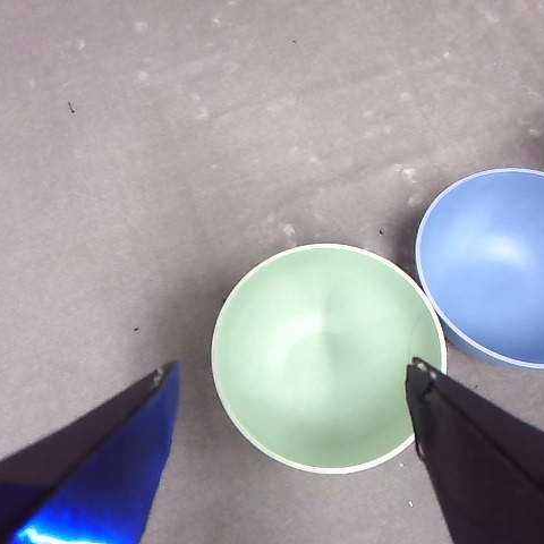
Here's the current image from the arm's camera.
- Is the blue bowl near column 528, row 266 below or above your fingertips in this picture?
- Above
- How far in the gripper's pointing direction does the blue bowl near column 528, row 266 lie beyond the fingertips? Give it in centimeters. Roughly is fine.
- 28 centimeters
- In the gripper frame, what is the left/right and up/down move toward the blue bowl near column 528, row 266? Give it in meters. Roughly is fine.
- 0.19 meters right; 0.07 meters down
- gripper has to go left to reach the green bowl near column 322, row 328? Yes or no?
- No
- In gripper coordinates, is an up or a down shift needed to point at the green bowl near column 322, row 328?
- Down
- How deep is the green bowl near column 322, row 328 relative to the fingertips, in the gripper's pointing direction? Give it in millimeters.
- 251 millimeters
